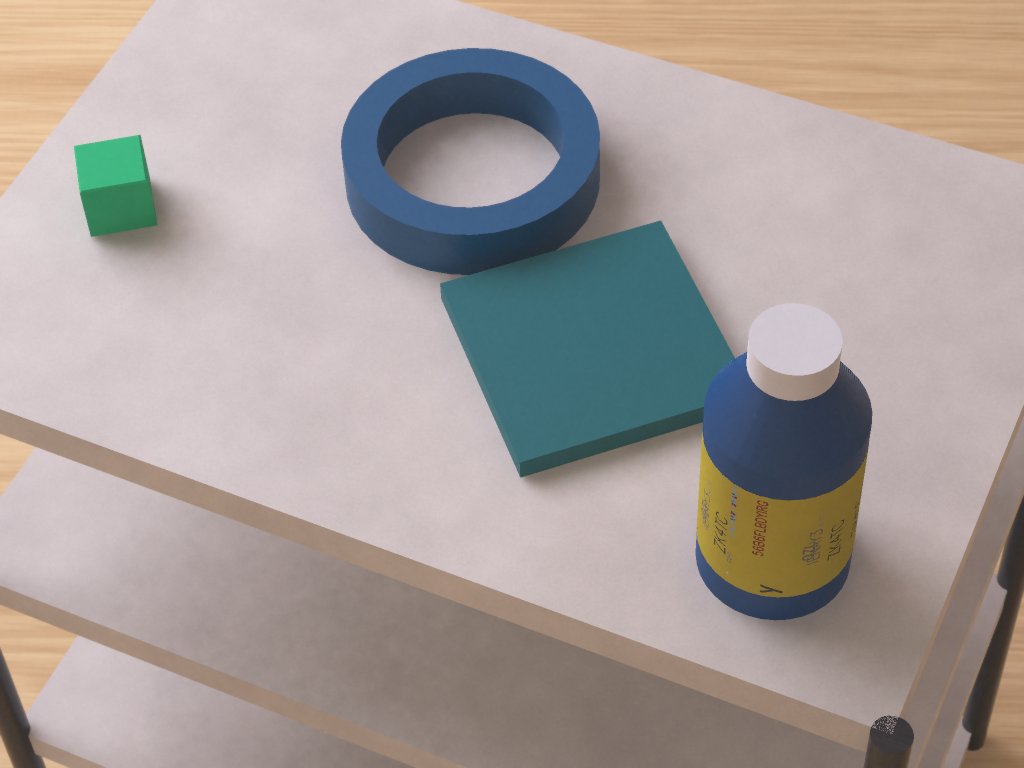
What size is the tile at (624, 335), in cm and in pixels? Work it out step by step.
Physical size ≈ 9.5 cm
Opposite edges: (478, 381), (709, 310)
Size in the image = √((709 - 478)² + (381 - 310)²) = 242 px
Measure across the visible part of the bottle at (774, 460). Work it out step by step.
Physical size ≈ 5.4 cm
Opposite edges: (701, 455), (865, 467)
Size in the image = √((865 - 701)² + (467 - 455)²) = 164 px
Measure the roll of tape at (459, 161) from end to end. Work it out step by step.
Physical size ≈ 10.3 cm
Opposite edges: (344, 176), (599, 144)
Size in the image = √((599 - 344)² + (176 - 144)²) = 257 px
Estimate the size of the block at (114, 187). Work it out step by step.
Physical size ≈ 3.7 cm
Opposite edges: (107, 140), (122, 231)
Size in the image = √((122 - 107)² + (231 - 140)²) = 92 px
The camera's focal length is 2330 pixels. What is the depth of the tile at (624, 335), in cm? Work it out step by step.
Depth = focal length × physical size / size in the image = 2330 × 9.5 / 242 = 91.5 cm
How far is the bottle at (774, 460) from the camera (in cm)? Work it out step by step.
Depth = focal length × physical size / size in the image = 2330 × 5.4 / 164 = 76.7 cm
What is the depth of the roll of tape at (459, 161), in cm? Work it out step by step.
Depth = focal length × physical size / size in the image = 2330 × 10.3 / 257 = 93.4 cm
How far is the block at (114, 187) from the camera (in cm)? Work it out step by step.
Depth = focal length × physical size / size in the image = 2330 × 3.7 / 92 = 93.7 cm
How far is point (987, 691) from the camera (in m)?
1.243
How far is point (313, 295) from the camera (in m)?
0.924
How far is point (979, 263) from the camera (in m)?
0.924
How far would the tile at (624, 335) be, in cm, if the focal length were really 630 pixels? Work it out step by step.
Depth = focal length × physical size / size in the image = 630 × 9.5 / 242 = 24.7 cm
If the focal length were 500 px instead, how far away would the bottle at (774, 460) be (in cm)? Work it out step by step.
Depth = focal length × physical size / size in the image = 500 × 5.4 / 164 = 16.5 cm
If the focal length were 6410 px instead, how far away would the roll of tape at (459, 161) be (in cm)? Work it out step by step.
Depth = focal length × physical size / size in the image = 6410 × 10.3 / 257 = 256.9 cm
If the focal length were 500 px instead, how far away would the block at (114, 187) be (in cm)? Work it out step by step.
Depth = focal length × physical size / size in the image = 500 × 3.7 / 92 = 20.1 cm
